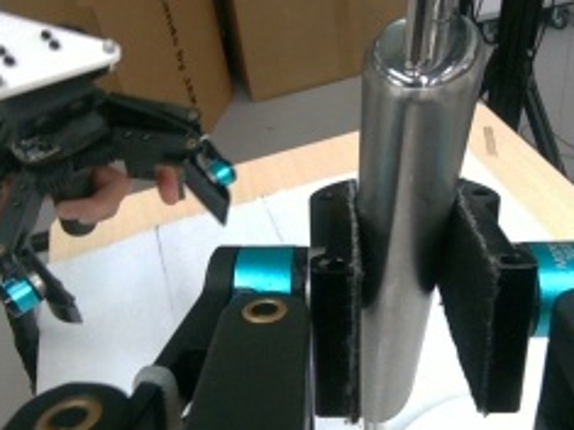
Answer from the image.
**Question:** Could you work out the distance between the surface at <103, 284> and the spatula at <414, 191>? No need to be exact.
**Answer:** 53 centimeters.

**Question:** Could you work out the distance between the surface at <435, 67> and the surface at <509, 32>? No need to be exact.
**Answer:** 144 centimeters.

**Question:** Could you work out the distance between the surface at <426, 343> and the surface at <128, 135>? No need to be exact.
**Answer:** 30 centimeters.

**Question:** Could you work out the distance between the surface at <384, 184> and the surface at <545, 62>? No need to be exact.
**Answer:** 234 centimeters.

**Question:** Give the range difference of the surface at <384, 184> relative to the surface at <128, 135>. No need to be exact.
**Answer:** -23 centimeters.

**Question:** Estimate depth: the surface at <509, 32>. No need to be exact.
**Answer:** 132 centimeters.

